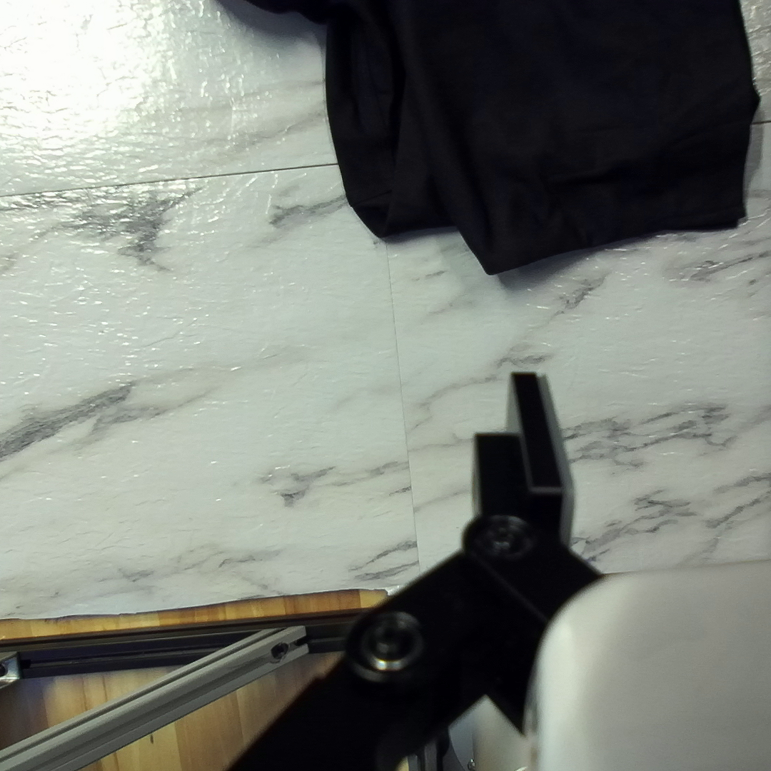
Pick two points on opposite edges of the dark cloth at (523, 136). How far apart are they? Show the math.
Actual size ~ 24.7 cm
Opposite edges: (333, 136), (748, 136)
Apparent size = 748 - 333 = 415 px
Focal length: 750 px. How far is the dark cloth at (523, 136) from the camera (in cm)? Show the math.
Distance from the camera = focal length * actual size / apparent size = 750 * 24.7 / 415 = 44.6 cm
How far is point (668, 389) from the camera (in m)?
0.477
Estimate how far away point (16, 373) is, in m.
0.472
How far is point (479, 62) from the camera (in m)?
0.434
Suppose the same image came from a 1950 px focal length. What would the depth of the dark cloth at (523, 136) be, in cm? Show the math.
Distance from the camera = focal length * actual size / apparent size = 1950 * 24.7 / 415 = 116.1 cm
